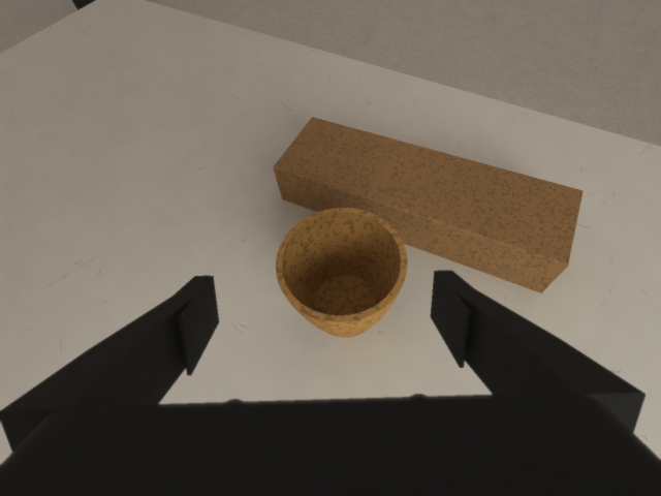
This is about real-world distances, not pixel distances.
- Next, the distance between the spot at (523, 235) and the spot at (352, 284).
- ~116 mm
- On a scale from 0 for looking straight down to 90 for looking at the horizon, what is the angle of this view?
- ~32 degrees
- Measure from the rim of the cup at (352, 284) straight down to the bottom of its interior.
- ~60 mm
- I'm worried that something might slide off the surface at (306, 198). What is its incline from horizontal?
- ~90 degrees
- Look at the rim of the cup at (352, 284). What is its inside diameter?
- ~67 mm
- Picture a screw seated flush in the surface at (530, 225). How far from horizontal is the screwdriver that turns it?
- ~90 degrees
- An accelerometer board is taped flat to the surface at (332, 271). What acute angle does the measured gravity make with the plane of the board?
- ~15 degrees
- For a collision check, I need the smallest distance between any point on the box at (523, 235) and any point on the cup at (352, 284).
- ~30 mm
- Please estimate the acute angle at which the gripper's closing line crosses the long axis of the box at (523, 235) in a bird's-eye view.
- ~29 degrees
